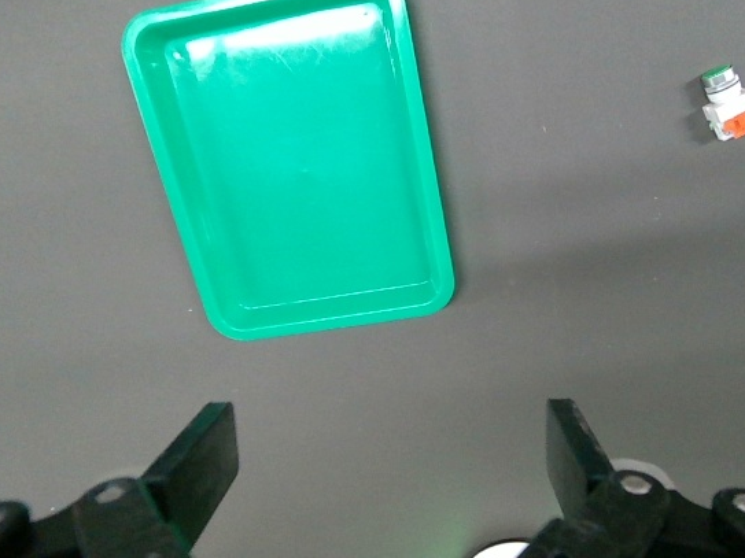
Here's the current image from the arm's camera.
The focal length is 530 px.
How far forward of the tool tip is the green tray near x=292, y=161, along the tool axis?
381 mm
Estimate the left/right move needed to align the gripper with the green tray near x=292, y=161.
left by 125 mm
Looking through the wrist camera, do I go up or down to face the green tray near x=292, y=161 head-on?
up
